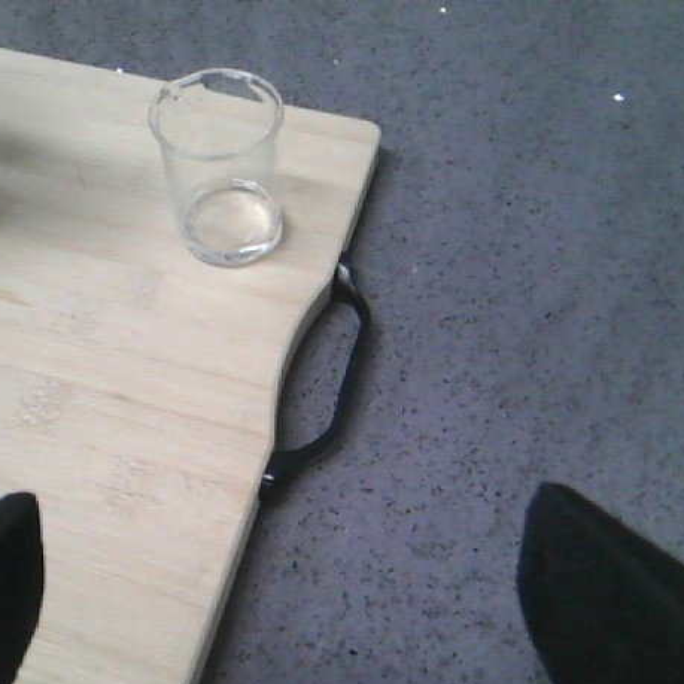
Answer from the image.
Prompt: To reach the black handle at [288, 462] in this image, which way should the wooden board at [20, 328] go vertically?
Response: down

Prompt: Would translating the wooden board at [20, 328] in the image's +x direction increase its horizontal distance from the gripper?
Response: no

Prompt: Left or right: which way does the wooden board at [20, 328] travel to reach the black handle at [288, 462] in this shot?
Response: right

